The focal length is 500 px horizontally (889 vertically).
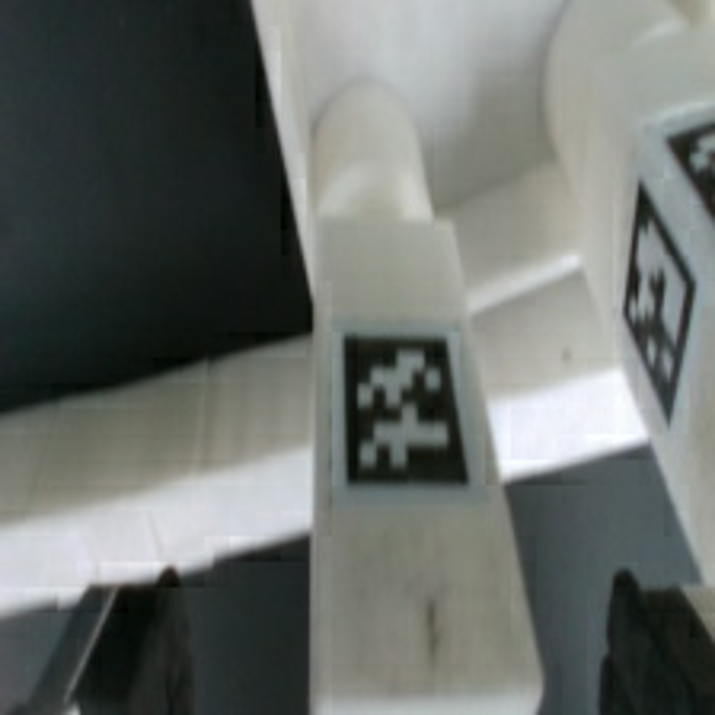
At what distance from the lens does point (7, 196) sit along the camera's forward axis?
5.81 inches

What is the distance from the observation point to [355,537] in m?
0.078

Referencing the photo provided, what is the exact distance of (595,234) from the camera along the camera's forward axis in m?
0.128

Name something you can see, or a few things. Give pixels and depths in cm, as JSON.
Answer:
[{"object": "long white chair leg", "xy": [400, 384], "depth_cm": 9.1}]

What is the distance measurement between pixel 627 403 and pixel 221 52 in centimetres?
13.5

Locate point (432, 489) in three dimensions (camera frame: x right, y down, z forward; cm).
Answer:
(1.1, 1.3, 8.2)

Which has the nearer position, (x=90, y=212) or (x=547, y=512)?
(x=90, y=212)

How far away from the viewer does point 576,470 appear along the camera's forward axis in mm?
217

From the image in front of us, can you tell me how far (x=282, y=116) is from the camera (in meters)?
0.121

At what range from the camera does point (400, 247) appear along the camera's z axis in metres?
0.109

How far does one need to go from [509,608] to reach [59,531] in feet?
0.455

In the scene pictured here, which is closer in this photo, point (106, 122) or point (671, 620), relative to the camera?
point (671, 620)

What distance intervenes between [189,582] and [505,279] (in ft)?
0.501

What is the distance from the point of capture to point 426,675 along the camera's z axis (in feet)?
0.233

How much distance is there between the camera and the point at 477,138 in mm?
153

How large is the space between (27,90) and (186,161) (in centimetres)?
4.2

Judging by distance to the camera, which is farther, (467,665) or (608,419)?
(608,419)

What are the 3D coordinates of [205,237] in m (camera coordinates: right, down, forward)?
(-0.049, -0.020, 0.159)
